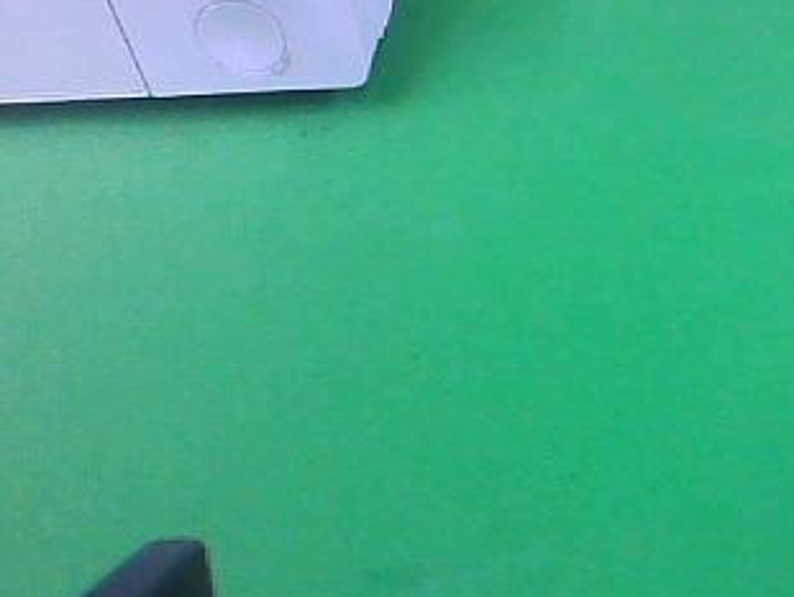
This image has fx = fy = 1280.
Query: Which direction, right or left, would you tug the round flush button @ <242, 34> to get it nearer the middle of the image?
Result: right
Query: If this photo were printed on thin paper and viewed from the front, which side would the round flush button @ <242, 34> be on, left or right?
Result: left
